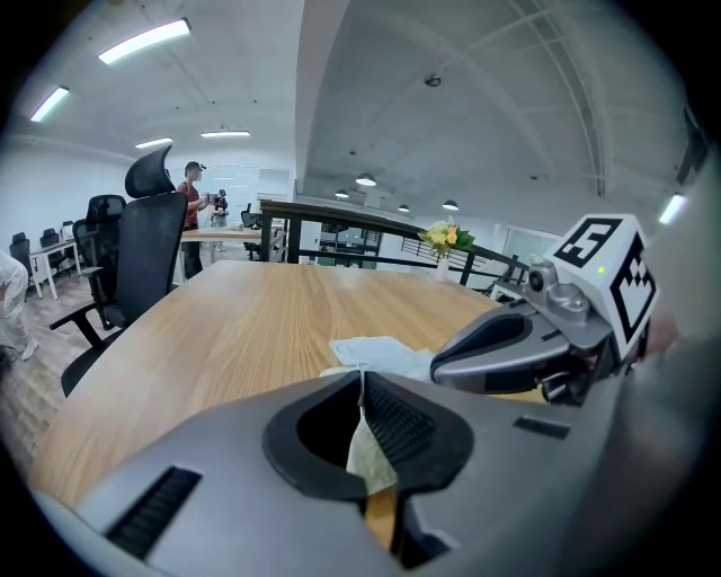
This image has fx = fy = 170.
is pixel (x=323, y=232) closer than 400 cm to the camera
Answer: no
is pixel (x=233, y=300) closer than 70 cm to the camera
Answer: yes
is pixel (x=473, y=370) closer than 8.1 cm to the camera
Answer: no
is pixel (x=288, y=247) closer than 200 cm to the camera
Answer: yes
